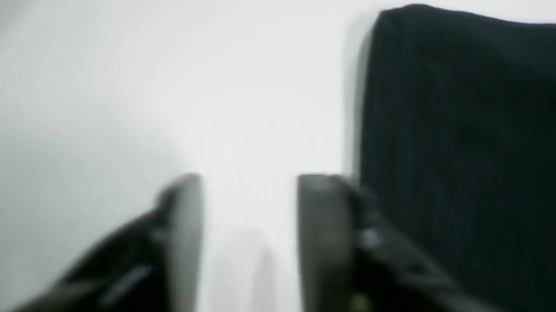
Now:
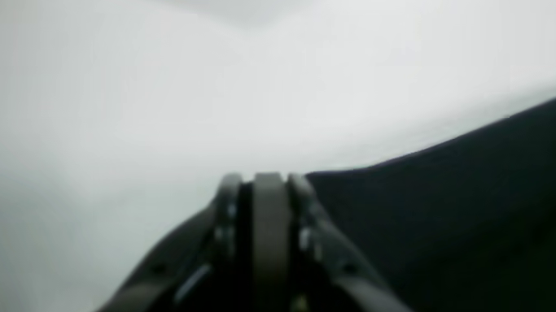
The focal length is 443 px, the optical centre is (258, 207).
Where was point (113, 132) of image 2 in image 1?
[299, 82]
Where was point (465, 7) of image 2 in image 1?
out of view
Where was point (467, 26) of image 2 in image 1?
out of view
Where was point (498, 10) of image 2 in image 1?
out of view
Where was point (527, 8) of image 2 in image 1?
out of view
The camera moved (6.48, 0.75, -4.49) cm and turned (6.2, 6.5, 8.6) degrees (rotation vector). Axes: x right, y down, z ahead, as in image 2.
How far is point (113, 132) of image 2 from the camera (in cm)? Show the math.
Match in image 1: (299, 82)
Lens distortion: small
Corrected for the turn = (299, 82) rotated by (-6.2, -6.5, -8.6) degrees = (233, 132)
Parallax in x = 233 − 113 = 120 px
Pixels from centre = 233 − 258 = -25 px
Depth = (focal length × move right − pixels from centre × move ahead) ÷ parallax = (443 × 6.48 − (-25) × (-4.49)) ÷ 120 = (2870.64 − 112.25) ÷ 120 = 2758.39 ÷ 120 = 23.0 cm
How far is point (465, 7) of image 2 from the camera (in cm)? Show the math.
Match in image 1: out of view, so can't triangulate
Depth by eye ≈ 23.6 cm
